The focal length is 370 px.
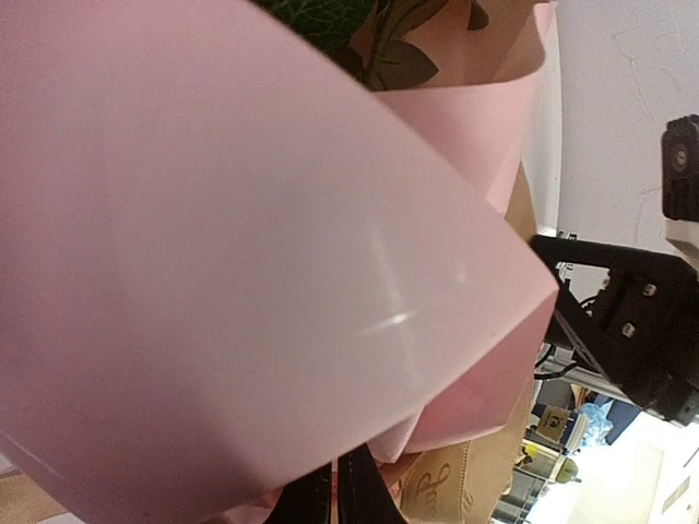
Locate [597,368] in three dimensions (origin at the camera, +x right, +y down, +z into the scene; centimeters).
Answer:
(11.7, 5.1, 13.5)

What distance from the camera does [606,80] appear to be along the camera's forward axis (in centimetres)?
40.2

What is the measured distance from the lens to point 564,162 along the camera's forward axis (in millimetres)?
508

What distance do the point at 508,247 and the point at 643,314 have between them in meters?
0.148

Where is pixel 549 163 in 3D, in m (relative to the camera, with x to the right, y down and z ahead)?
(0.283, -0.125, 0.439)

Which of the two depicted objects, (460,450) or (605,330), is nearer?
(460,450)

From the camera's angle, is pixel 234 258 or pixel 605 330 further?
pixel 605 330

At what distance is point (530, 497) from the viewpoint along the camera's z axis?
2.993ft

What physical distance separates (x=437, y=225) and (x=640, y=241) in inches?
25.59

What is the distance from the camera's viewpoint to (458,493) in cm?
11.0

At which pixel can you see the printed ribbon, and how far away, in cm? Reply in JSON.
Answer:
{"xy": [459, 491], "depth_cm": 11.0}

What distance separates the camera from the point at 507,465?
0.115 metres

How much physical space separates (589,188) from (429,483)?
1.849ft

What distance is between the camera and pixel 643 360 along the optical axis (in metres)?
0.122

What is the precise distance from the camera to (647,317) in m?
0.125

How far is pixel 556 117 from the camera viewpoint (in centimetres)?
43.8

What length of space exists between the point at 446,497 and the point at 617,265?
118mm

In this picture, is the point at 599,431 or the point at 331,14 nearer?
the point at 331,14
